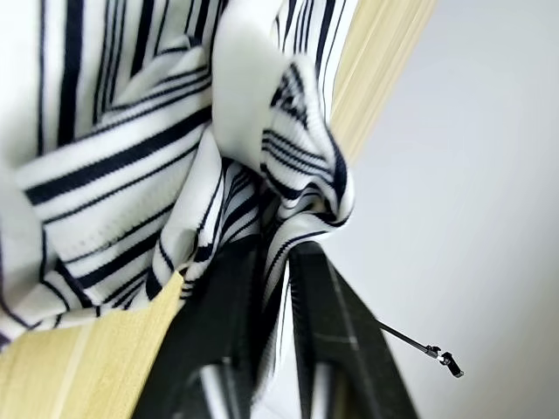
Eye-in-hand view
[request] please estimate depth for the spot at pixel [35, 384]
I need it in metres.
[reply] 0.091m or so.
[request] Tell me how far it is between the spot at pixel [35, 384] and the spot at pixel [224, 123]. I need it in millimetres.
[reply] About 111mm.
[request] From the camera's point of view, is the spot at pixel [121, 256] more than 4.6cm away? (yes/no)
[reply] Yes.
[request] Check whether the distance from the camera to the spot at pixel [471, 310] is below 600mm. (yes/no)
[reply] No.
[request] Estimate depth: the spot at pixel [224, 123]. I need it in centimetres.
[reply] About 7.2cm from the camera.
